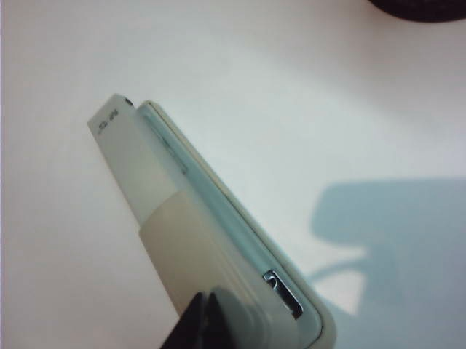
Find: distance between gripper tips and the stapler at <211, 247>. -> 0.020 m
